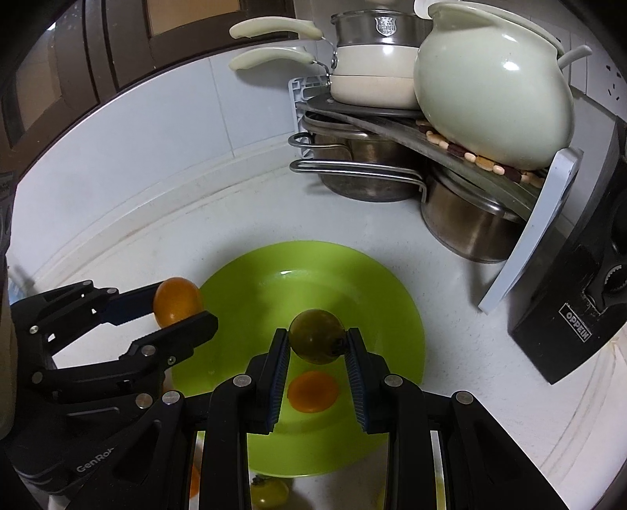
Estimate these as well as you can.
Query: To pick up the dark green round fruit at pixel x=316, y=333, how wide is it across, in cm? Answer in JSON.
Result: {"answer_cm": 2.6}
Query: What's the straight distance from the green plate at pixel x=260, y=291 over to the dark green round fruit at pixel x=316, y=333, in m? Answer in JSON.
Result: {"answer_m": 0.143}
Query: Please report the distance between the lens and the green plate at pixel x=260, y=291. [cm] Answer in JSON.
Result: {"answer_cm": 23.8}
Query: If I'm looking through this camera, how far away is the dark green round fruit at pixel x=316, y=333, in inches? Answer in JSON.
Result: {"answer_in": 4.2}
